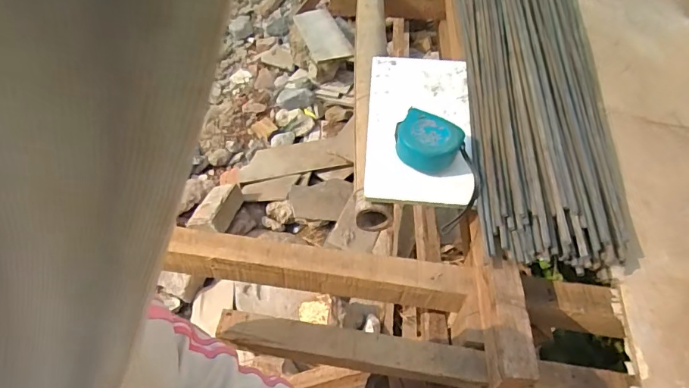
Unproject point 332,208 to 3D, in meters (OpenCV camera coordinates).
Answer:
(-0.041, 0.049, 1.554)

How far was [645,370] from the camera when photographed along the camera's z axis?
414mm

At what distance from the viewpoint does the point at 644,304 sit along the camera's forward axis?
1.489ft

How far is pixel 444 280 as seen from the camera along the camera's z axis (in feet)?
1.754

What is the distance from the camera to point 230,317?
0.492 meters

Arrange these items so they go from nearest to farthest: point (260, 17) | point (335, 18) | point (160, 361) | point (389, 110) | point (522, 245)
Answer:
point (160, 361) → point (522, 245) → point (389, 110) → point (335, 18) → point (260, 17)

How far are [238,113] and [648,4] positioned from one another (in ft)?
5.423

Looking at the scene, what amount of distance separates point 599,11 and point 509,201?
510 mm

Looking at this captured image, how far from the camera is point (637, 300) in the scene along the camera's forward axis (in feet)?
1.496

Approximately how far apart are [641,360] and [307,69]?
75.93 inches

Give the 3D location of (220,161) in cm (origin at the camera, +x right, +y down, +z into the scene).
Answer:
(-51.8, -13.5, 185.9)

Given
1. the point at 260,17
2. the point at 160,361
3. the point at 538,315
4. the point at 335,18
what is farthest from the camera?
the point at 260,17

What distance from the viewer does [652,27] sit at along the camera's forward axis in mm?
768

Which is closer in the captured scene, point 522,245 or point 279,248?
point 522,245

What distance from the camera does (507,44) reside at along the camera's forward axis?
687mm

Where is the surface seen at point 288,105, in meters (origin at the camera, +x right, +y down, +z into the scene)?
(-0.256, -0.406, 2.044)

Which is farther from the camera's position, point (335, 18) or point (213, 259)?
point (335, 18)

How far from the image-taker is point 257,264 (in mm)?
543

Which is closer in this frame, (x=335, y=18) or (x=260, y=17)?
(x=335, y=18)

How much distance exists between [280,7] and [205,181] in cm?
122.8

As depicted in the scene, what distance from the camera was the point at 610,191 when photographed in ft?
1.673

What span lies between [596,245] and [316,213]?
115.9 centimetres

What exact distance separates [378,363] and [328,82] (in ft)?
5.922
